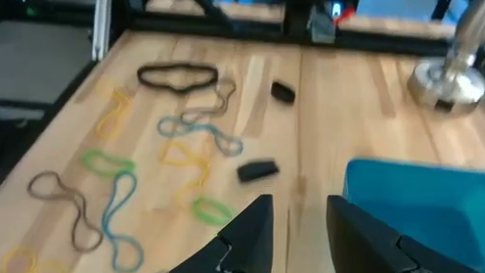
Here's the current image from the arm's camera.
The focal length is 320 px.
Are the gripper fingertips closer than 23 in to the blue bin at pixel (x=445, y=204)? Write 1 for yes and 0 for no.
1
